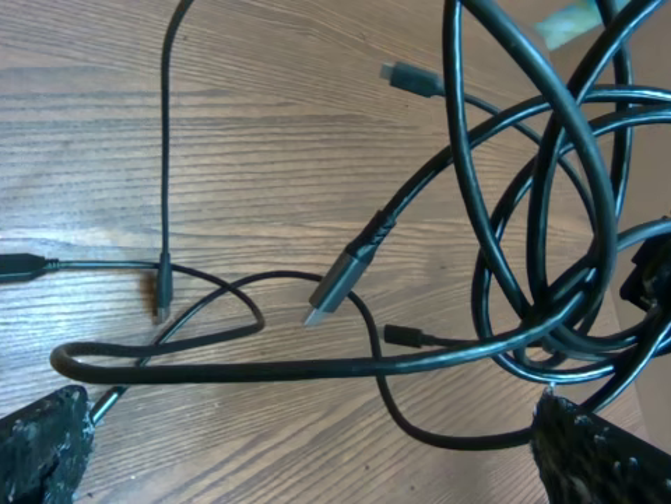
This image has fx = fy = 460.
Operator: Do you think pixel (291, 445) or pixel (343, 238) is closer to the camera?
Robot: pixel (291, 445)
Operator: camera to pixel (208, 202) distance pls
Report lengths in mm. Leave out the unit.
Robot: 355
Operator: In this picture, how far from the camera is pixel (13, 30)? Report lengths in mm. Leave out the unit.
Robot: 287
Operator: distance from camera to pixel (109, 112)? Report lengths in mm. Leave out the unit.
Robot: 318
